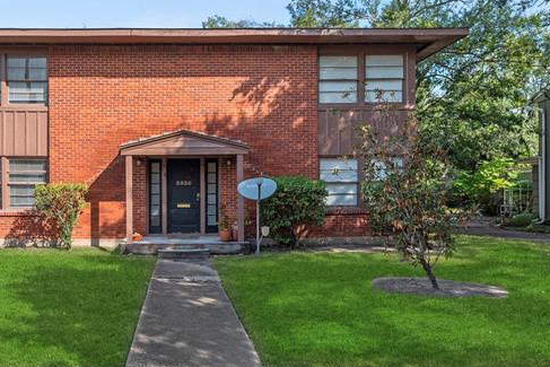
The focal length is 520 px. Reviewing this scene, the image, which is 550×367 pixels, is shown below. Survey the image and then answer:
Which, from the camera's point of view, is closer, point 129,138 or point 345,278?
point 345,278

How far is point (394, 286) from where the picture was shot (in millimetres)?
8680

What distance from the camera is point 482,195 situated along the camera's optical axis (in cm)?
2838

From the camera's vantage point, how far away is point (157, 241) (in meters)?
12.8

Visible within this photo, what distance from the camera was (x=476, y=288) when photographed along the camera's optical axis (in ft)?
28.4

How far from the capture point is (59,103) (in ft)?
42.6

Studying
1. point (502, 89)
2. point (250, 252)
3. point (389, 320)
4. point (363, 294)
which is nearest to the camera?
point (389, 320)

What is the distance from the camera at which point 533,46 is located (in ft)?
65.2

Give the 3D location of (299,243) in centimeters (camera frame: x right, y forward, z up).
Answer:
(53, 1375, -157)

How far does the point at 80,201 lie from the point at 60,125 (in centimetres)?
211

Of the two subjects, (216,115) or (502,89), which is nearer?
(216,115)

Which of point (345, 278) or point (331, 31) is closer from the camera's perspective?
point (345, 278)

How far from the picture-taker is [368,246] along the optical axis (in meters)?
14.1

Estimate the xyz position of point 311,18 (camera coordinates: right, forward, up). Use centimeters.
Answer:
(140, 2422, 741)

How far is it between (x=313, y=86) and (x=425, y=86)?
8472mm

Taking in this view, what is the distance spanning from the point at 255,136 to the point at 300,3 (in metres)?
13.1

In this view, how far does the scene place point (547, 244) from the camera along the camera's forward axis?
15.8 metres

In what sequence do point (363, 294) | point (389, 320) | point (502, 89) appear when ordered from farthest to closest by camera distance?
point (502, 89), point (363, 294), point (389, 320)

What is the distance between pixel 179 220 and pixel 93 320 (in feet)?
25.8

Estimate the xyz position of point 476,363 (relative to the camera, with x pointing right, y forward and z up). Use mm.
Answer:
(1817, 5237, -1690)

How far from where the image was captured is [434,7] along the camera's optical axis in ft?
74.8

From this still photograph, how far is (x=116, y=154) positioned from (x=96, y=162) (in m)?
0.58

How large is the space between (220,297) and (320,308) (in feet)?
5.18
